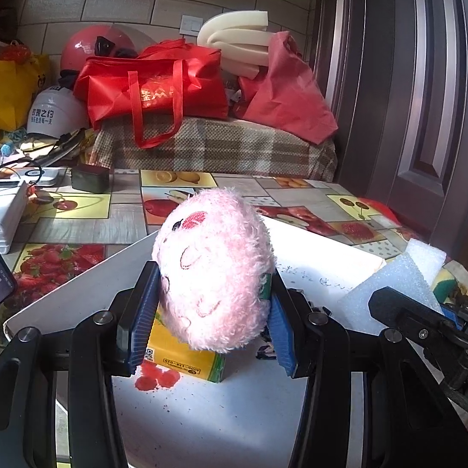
Q1. Pulled directly away from the camera, would the pink plush toy lead the way ahead of the yellow tissue pack?
A1. no

Q2. Rotate this image 180 degrees: would the pink plush toy then appear higher than the yellow tissue pack?
A2. no

Q3. Someone says the pink plush toy is nearer to the camera than the yellow tissue pack. Are they right?
A3. yes

